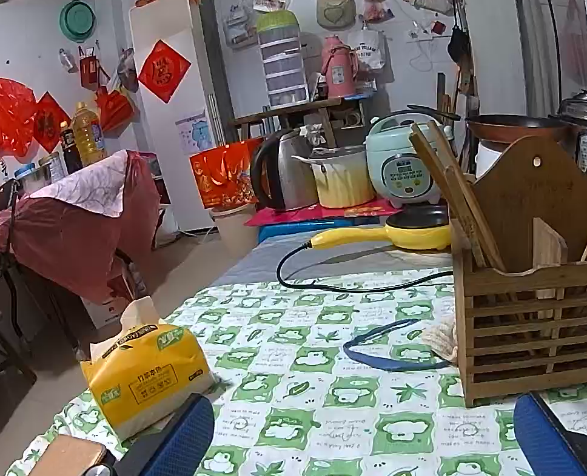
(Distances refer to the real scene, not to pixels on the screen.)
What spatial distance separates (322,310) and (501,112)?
2047 mm

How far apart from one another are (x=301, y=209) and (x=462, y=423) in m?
0.848

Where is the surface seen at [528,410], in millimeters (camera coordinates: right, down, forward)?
(65, 47, 81)

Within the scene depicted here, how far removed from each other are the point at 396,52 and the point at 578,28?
120.9 centimetres

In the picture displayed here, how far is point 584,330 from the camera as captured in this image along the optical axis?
209 mm

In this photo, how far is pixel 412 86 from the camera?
2.176m

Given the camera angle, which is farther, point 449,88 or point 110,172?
point 449,88

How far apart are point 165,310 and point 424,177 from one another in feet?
4.473

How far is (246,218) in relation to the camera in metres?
2.014

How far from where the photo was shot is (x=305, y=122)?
6.988 feet

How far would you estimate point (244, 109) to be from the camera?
255.3 centimetres

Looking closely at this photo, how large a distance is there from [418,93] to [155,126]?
177.0 centimetres

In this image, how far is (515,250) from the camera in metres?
0.256

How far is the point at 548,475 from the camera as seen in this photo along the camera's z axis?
62 millimetres

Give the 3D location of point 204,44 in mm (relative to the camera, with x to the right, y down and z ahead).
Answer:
(-643, -1296, 2215)

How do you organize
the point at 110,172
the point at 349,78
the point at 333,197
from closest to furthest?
the point at 333,197
the point at 110,172
the point at 349,78

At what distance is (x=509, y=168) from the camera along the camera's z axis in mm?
244

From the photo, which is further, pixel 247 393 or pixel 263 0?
pixel 263 0

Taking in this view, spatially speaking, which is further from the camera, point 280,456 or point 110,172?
point 110,172

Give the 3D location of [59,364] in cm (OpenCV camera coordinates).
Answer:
(-119.1, 55.5, 150.9)

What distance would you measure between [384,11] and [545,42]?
1.017 m

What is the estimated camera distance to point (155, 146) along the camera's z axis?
2514 millimetres

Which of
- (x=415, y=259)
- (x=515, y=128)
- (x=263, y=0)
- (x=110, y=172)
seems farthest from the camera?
(x=263, y=0)
